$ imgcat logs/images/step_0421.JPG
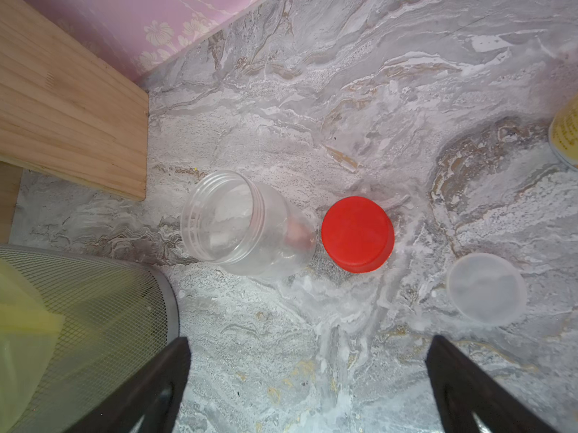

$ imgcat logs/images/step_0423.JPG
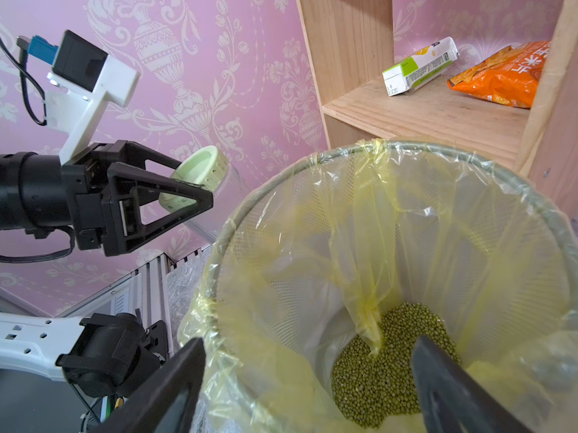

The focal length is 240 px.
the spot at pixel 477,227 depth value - 18.9 centimetres.
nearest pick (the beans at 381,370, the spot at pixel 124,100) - The spot at pixel 124,100.
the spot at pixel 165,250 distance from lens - 70.3 centimetres.
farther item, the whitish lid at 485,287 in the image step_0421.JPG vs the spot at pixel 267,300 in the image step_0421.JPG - The spot at pixel 267,300 in the image step_0421.JPG.
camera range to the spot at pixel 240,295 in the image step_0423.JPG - 20.8 centimetres.
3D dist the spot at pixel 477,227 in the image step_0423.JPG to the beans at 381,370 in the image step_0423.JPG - 21.8 centimetres.
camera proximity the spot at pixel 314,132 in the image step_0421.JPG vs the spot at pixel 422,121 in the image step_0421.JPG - The spot at pixel 422,121 in the image step_0421.JPG.
